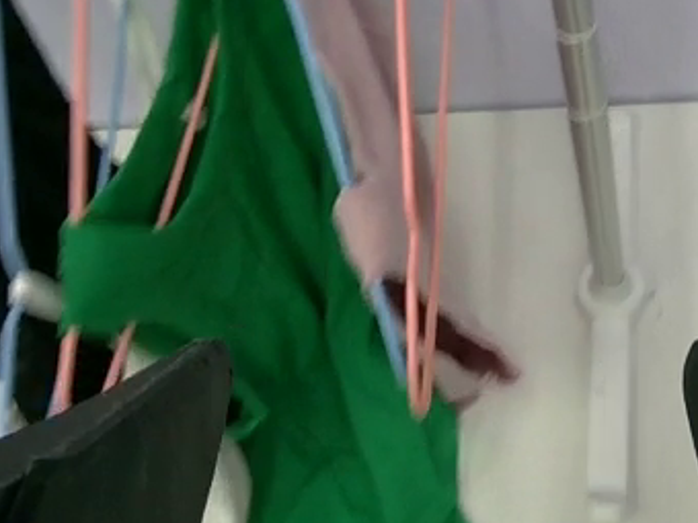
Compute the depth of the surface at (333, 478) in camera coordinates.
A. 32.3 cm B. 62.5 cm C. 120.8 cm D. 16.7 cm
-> B
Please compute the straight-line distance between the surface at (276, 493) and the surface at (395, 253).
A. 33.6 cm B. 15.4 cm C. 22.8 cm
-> A
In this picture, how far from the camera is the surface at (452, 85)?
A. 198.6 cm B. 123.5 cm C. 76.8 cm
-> C
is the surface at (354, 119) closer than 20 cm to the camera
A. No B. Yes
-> A
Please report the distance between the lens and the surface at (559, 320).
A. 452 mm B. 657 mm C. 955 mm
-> B
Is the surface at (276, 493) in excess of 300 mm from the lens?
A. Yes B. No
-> A
